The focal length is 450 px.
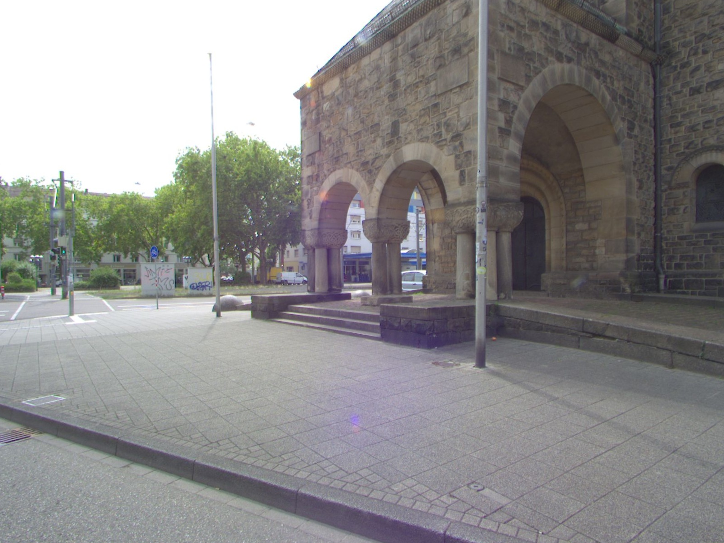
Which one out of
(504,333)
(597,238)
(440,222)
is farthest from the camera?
(440,222)

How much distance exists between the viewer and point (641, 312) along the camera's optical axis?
370 inches

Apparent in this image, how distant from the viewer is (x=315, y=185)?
1335 cm

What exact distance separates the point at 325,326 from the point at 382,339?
216 cm

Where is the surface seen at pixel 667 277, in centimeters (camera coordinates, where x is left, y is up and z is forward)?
(-806, -17, 1239)

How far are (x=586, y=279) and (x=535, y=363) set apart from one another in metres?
7.09

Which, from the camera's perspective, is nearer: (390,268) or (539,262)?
(390,268)

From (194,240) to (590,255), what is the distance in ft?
177

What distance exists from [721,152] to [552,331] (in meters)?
8.00

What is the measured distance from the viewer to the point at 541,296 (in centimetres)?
1340

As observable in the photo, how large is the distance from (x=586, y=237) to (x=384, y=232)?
5.66m

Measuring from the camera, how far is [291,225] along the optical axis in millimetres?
58054

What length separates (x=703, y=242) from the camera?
1187cm

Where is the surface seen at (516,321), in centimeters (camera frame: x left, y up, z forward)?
(-271, -85, 804)

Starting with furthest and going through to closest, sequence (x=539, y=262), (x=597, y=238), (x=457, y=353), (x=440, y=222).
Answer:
(x=440, y=222) → (x=539, y=262) → (x=597, y=238) → (x=457, y=353)

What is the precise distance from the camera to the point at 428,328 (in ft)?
23.9

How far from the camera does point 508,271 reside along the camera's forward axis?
8882 millimetres

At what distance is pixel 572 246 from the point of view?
12772 mm

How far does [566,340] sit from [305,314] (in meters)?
6.36

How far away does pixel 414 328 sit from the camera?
7494mm

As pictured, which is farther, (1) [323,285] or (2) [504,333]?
(1) [323,285]

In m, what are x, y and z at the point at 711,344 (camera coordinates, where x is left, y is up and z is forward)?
(-4.12, -0.84, 5.54)

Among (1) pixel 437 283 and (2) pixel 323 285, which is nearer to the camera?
(2) pixel 323 285
